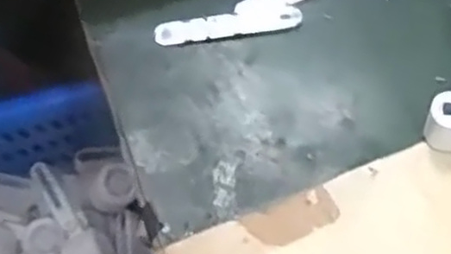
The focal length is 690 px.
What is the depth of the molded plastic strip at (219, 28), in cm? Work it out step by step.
Edges: (154, 37), (302, 15)
True span: about 9.9 cm
Span in the image = sqrt((302 - 154)^2 + (37 - 15)^2) = 150 px
Distance from the camera = focal length * true span / span in the image = 690 * 9.9 / 150 = 45.5 cm
